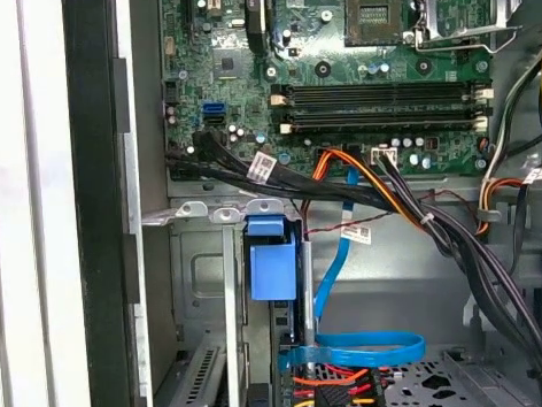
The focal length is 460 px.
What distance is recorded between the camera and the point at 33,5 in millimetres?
369

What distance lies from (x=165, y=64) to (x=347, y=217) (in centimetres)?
17.9

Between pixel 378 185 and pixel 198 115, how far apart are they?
14.6 cm

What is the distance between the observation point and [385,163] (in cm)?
31.8

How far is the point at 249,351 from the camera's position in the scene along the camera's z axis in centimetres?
22.1

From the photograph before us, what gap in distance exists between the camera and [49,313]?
0.38 meters

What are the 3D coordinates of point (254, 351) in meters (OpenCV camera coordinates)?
(-0.008, 0.073, 0.221)

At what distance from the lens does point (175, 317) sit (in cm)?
36.8

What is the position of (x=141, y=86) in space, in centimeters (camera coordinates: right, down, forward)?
(-8.2, -7.4, 29.1)

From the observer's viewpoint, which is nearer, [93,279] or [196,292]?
[93,279]

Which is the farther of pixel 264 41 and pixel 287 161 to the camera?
pixel 287 161

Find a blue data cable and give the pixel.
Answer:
(358,348)

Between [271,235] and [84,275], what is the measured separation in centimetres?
8.6

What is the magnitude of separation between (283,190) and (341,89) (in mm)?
102

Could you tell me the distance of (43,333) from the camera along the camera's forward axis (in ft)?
1.24

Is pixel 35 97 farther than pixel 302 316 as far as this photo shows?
Yes

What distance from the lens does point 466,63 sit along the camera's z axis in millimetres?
347

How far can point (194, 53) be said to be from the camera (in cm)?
35.0
